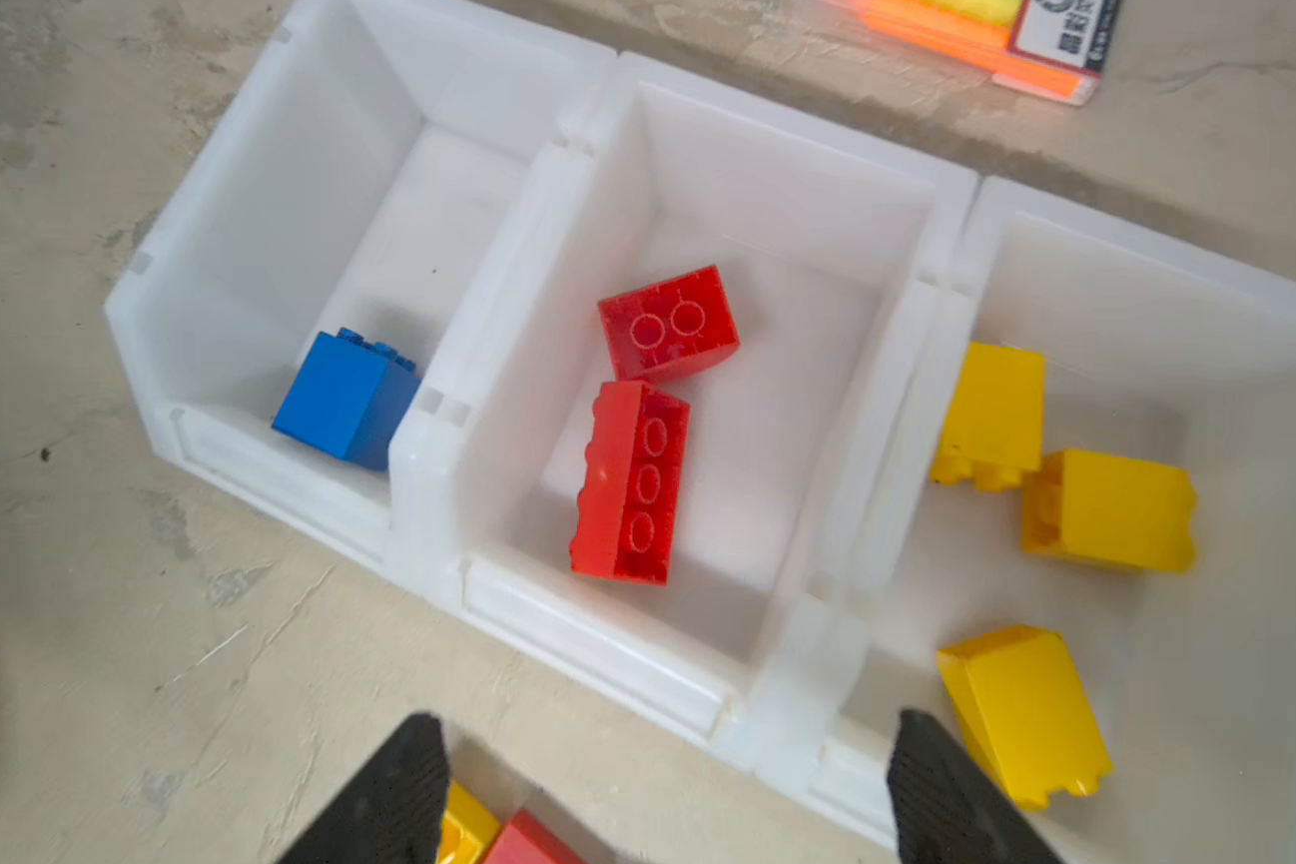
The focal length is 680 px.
- Taking the stray blue brick at 350,396 as the fixed target, in which direction, right or left, must the yellow lego at 1102,507 travel within the frame? Format: JSON
- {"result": "left"}
- in this photo, which way does the stray blue brick at 350,396 have to slide to end up at the red lego at 636,449: right or left? Format: JSON
- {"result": "right"}
- Would you say the yellow lego at 1102,507 is wider than 16 mm? Format: JSON
- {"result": true}
- Considering only width, is the red lego at 636,449 narrow enough to pass between fingers opened to 10 mm? Format: JSON
- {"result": false}
